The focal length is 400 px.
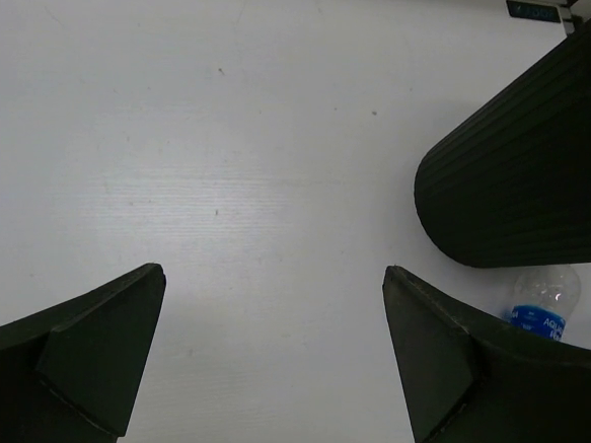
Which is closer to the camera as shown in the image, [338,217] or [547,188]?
[547,188]

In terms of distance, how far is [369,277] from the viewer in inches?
18.86

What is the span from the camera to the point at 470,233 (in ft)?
1.476

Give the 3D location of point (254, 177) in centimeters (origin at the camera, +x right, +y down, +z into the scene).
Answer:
(-4.7, -5.1, 46.5)

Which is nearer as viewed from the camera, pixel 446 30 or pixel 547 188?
pixel 547 188

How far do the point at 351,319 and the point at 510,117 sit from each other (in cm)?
26.4

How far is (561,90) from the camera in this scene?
0.305m

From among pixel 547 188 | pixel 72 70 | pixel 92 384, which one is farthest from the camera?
pixel 72 70

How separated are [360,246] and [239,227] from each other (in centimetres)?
14.8

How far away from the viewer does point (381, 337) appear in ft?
1.532

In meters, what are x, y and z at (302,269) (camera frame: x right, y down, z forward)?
(0.008, 0.055, 0.457)

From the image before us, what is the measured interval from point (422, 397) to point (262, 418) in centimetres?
34.8

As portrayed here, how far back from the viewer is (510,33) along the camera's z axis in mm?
641

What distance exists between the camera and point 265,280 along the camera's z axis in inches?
17.42

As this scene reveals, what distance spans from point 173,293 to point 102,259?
8.0 centimetres

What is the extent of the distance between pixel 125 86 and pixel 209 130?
105 mm

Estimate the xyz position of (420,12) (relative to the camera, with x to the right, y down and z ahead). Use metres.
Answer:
(0.184, -0.308, 0.593)

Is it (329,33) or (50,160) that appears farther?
(329,33)

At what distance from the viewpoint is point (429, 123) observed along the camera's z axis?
1.819ft

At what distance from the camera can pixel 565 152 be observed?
1.008 feet

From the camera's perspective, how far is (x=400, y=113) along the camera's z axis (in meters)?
0.544

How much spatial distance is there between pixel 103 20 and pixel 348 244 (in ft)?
1.268

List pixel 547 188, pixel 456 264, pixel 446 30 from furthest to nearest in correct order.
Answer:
pixel 446 30 > pixel 456 264 > pixel 547 188
